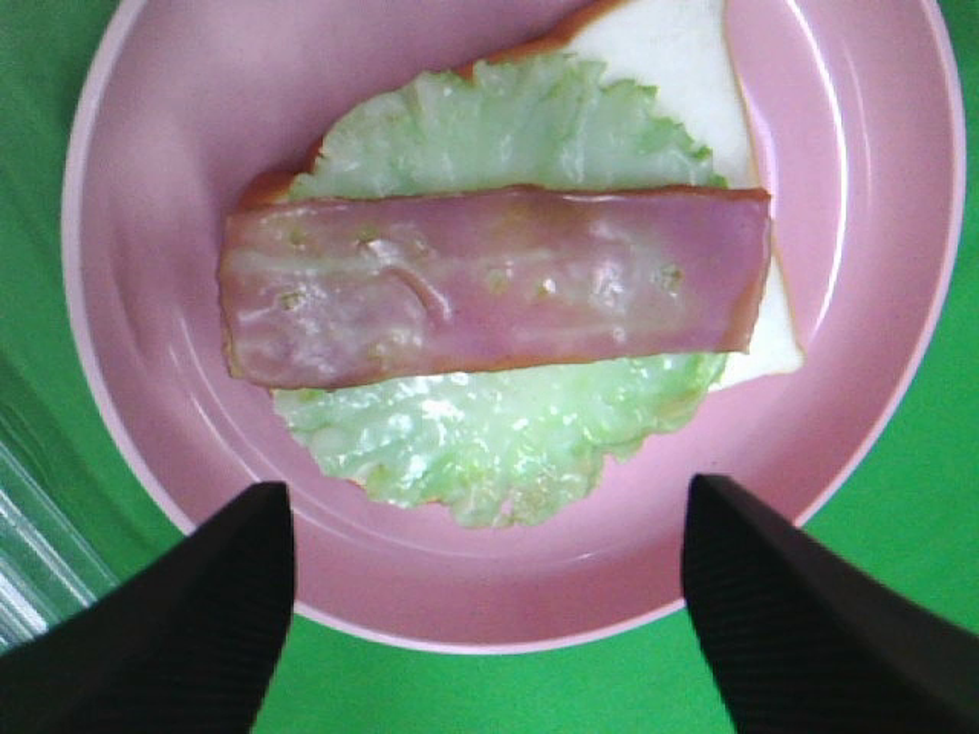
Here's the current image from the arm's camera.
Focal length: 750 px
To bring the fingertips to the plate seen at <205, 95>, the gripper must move 58 mm to the left, 62 mm up and 68 mm forward.
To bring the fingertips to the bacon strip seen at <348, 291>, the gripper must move 29 mm to the left, 23 mm up and 54 mm forward.
